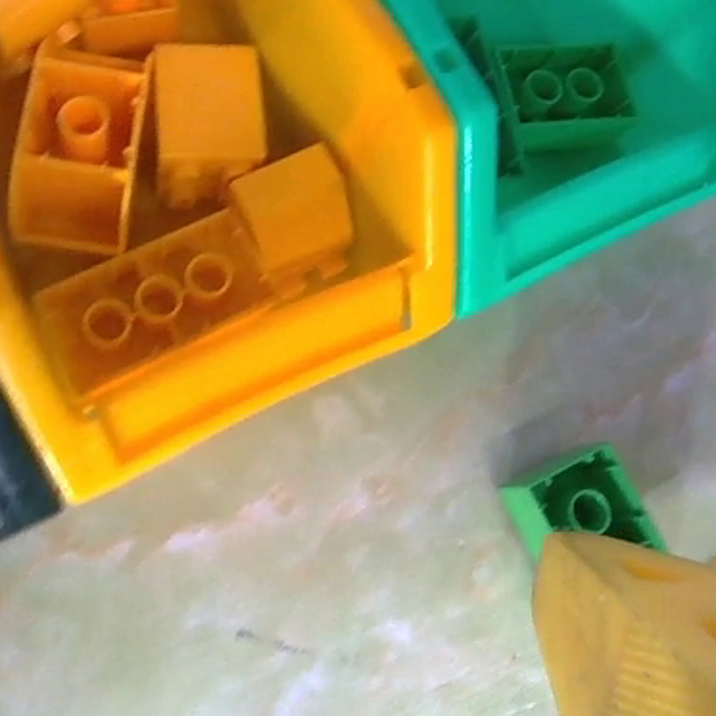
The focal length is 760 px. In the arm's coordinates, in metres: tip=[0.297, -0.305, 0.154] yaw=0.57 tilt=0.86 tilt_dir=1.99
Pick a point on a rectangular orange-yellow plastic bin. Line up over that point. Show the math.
Rectangular orange-yellow plastic bin: at (233, 384)
Spot straight below the gripper: (182, 538)
Offset right in the picture ≈ 0.009 m
Offset up in the picture ≈ 0.038 m
Picture right, in the arm's axes = (cos(yaw), sin(yaw)) = (cos(0.57), sin(0.57)) = (0.842, 0.540)
Picture up, in the arm's axes = (-sin(yaw), cos(yaw)) = (-0.540, 0.842)
Move = offset right · picture right + offset up · picture up = 0.009 · (0.842, 0.540) + 0.038 · (-0.540, 0.842) = (-0.013, 0.037) m
New position = tip + move = (0.297, -0.305) + (-0.013, 0.037) = (0.284, -0.268) m
Length of the move = √((-0.013)² + 0.037²) = 0.039 m
Lined up already (within 0.02 m)? 0.039 ≥ 0.02, so no
